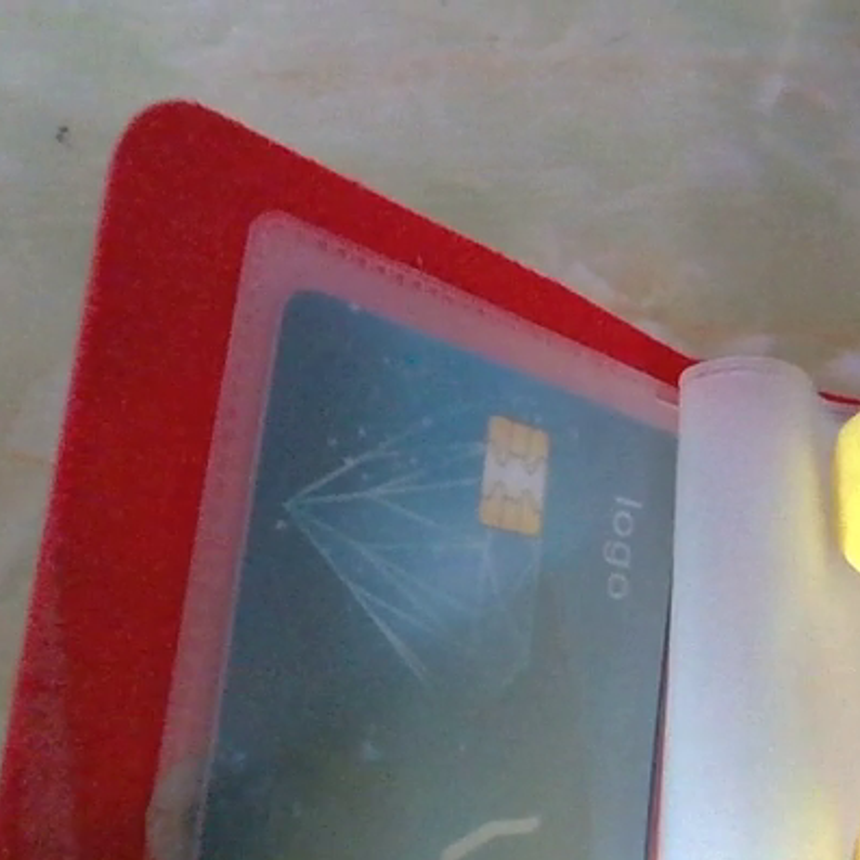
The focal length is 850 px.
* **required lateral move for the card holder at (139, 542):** left
